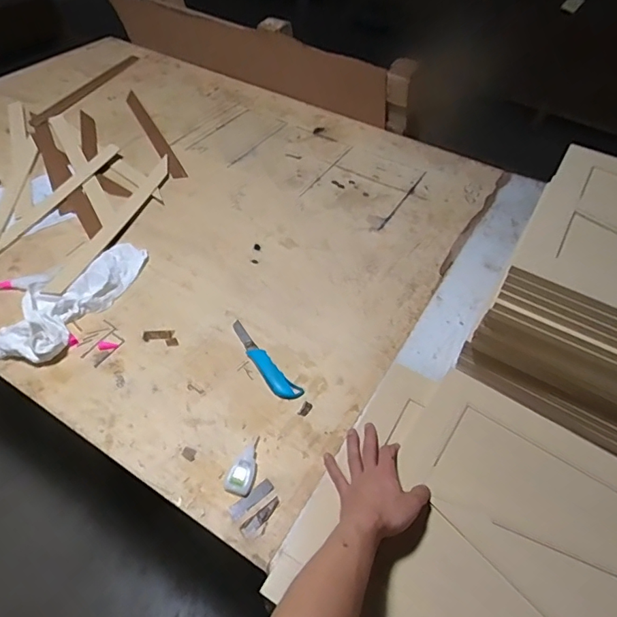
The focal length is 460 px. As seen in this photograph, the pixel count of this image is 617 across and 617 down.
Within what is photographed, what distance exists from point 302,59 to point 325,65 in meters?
0.084

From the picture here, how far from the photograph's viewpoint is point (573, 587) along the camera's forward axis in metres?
0.530

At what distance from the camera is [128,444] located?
75.3 centimetres

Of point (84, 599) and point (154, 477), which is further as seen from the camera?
point (84, 599)

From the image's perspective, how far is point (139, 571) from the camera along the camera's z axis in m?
1.362

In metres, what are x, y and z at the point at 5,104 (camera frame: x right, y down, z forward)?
(-0.936, -0.629, 1.408)

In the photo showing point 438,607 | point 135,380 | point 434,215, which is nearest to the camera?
point 438,607

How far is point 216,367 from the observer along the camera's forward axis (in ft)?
2.816

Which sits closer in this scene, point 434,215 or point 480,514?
point 480,514

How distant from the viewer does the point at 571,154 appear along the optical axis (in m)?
0.783

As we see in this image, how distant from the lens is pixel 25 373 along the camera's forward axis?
2.692 ft

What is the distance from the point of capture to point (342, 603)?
403 mm

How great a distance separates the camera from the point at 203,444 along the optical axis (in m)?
0.758

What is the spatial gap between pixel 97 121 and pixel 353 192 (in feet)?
2.701

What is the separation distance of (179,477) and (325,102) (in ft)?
4.037

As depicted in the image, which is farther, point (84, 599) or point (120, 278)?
point (84, 599)

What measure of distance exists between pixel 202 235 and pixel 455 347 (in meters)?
0.643

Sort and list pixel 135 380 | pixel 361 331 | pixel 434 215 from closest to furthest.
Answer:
pixel 135 380 → pixel 361 331 → pixel 434 215

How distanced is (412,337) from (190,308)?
45.5 centimetres

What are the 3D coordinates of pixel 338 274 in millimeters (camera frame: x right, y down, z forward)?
(68, -77, 1021)

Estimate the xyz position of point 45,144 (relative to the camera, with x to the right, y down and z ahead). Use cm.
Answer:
(-74.1, -46.1, 128.4)

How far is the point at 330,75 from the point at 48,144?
84.9cm

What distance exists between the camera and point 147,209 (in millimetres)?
1129
